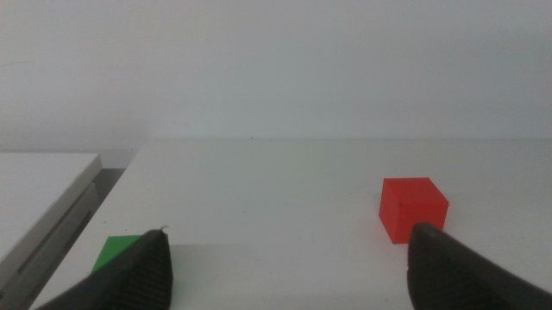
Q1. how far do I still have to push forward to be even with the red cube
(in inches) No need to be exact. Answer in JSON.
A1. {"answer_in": 10}

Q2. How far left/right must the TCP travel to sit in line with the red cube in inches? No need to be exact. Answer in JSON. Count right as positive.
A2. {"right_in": 5}

